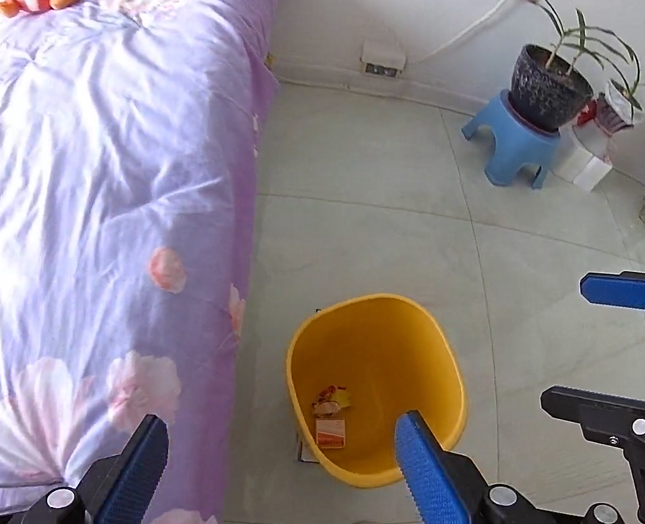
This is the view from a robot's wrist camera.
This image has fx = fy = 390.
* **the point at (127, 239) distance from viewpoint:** 34.7 cm
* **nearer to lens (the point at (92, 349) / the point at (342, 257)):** the point at (92, 349)
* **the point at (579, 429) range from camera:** 82.7 cm
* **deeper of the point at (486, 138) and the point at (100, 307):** the point at (486, 138)
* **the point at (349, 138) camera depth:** 116.8 cm
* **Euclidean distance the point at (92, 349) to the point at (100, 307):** 4.1 cm
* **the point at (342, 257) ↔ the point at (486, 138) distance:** 80.3 cm
